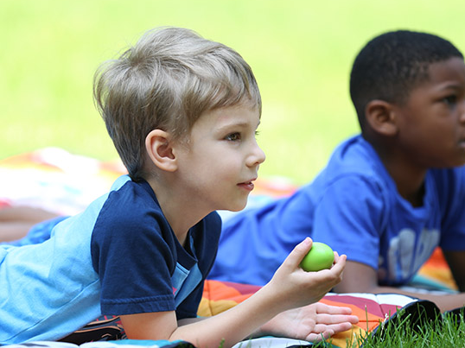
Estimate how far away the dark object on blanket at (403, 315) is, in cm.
519.5
